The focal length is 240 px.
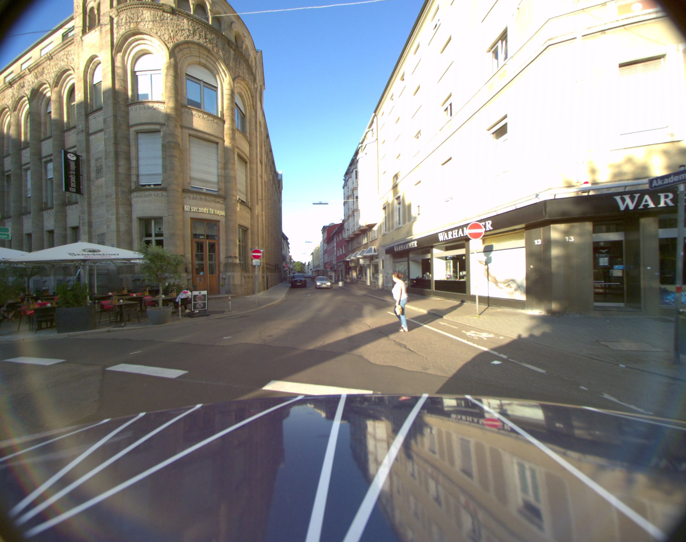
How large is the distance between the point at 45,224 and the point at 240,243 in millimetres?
15722

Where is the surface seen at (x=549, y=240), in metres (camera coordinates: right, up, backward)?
(6.49, 1.04, -7.62)

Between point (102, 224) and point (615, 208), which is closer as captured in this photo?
point (615, 208)

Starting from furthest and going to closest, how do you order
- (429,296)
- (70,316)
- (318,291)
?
(318,291) → (429,296) → (70,316)

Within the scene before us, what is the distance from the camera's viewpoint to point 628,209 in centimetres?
655

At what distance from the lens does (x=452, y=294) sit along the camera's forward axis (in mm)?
12663

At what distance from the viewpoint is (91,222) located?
53.0 ft

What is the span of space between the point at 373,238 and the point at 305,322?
62.0ft

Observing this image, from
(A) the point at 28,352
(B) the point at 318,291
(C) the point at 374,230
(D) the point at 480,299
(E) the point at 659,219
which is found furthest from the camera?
(C) the point at 374,230

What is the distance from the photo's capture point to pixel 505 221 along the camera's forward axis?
855cm

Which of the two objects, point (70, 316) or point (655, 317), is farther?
point (70, 316)

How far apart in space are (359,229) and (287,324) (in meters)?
23.6

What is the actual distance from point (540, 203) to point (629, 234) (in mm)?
2494

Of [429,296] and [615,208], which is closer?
[615,208]

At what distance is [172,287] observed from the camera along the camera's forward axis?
11.9 meters

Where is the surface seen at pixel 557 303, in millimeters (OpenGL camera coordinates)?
(6711, -953, -7578)

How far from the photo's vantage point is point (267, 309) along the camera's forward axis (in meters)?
13.0

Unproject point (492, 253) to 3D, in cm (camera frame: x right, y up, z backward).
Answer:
(613, 81, -994)

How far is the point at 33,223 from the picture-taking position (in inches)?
742

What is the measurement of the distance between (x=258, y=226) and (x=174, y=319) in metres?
12.0

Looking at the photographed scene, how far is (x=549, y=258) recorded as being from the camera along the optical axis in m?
7.68

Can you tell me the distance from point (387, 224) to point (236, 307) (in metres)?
14.8

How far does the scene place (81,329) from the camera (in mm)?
7718
